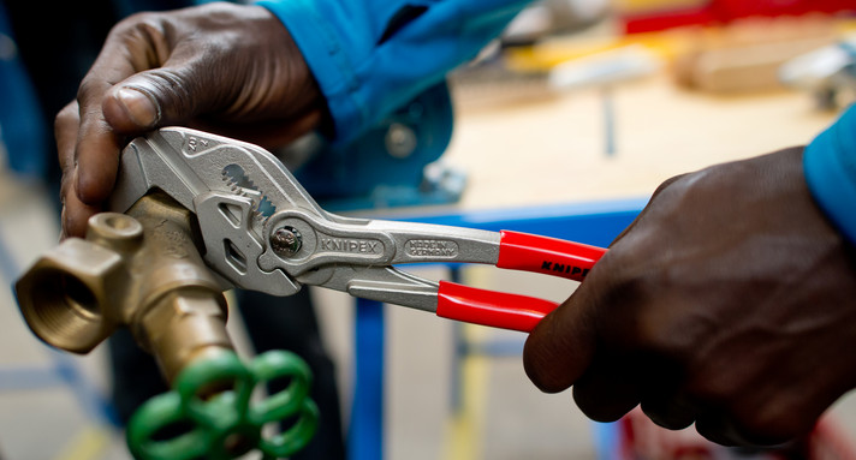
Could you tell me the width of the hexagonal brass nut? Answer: 4.0 centimetres.
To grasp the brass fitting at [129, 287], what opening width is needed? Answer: 7.6 centimetres.
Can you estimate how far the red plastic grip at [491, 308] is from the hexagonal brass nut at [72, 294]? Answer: 17.0 centimetres.
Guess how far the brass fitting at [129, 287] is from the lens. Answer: 30.0 centimetres.
